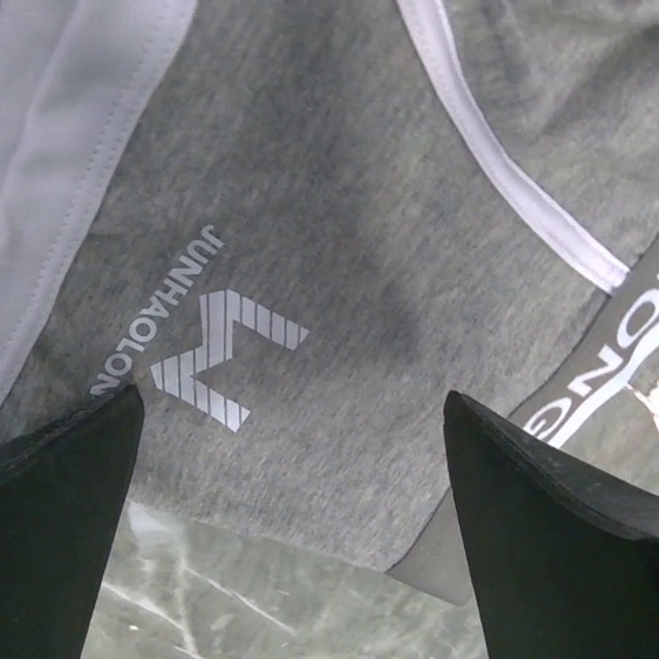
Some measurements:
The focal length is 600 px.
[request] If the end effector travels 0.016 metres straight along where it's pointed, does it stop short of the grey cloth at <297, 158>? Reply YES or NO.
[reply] YES
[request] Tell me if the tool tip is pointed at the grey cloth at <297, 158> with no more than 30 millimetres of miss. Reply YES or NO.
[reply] NO
